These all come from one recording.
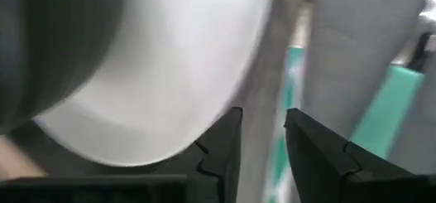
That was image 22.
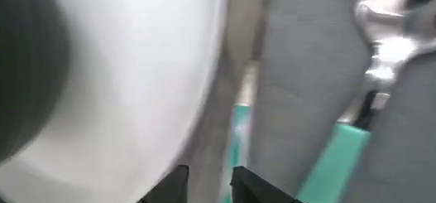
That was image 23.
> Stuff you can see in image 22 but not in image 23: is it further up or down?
down
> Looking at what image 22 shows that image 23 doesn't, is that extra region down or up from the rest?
down
